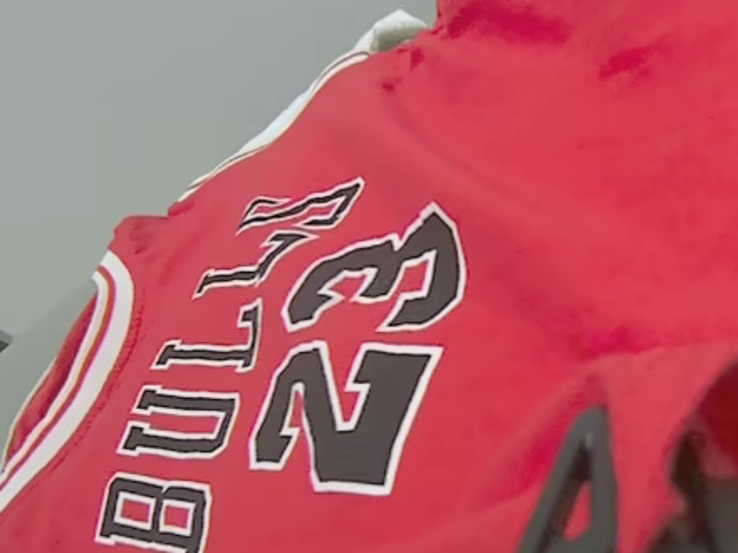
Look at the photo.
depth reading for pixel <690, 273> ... 163 mm
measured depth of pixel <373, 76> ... 364 mm
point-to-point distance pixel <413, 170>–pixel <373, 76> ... 98 mm
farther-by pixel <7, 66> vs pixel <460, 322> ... 690 mm
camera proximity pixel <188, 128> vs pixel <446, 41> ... pixel <446, 41>
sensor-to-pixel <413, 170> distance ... 278 mm
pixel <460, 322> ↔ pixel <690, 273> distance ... 72 mm
